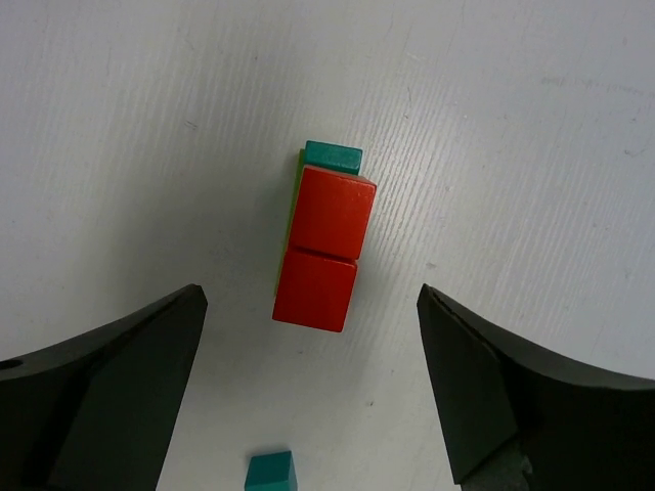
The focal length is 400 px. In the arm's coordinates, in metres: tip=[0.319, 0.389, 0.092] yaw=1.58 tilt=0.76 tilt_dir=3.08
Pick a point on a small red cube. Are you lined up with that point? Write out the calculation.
Small red cube: at (317, 281)
Spot straight below the gripper: (310, 296)
Gap right in the image ≈ 0.002 m
Gap up in the image ≈ 0.008 m
Image right, in the arm's axes = (cos(yaw), sin(yaw)) = (cos(1.58), sin(1.58)) = (-0.009, 1.000)
Image up, in the arm's axes = (-sin(yaw), cos(yaw)) = (-1.000, -0.009)
Move = gap right · image right + gap up · image up = 0.002 · (-0.009, 1.000) + 0.008 · (-1.000, -0.009) = (-0.008, 0.002) m
Target = tip + move = (0.319, 0.389) + (-0.008, 0.002) = (0.311, 0.391) m
Distance to move = √((-0.008)² + 0.002²) = 0.008 m
Lined up (within 0.02 m)? 0.008 < 0.02, so yes
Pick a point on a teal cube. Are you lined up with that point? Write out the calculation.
Teal cube: at (271, 473)
Spot straight below the gripper: (310, 296)
Gap right in the image ≈ -0.021 m
Gap up in the image ≈ -0.119 m
Image right, in the arm's axes = (cos(yaw), sin(yaw)) = (cos(1.58), sin(1.58)) = (-0.009, 1.000)
Image up, in the arm's axes = (-sin(yaw), cos(yaw)) = (-1.000, -0.009)
Move = gap right · image right + gap up · image up = -0.021 · (-0.009, 1.000) + (-0.119) · (-1.000, -0.009) = (0.119, -0.020) m
Target = tip + move = (0.319, 0.389) + (0.119, -0.020) = (0.438, 0.369) m
Distance to move = √(0.119² + (-0.020)²) = 0.121 m
Lined up (within 0.02 m)? 0.121 ≥ 0.02, so no
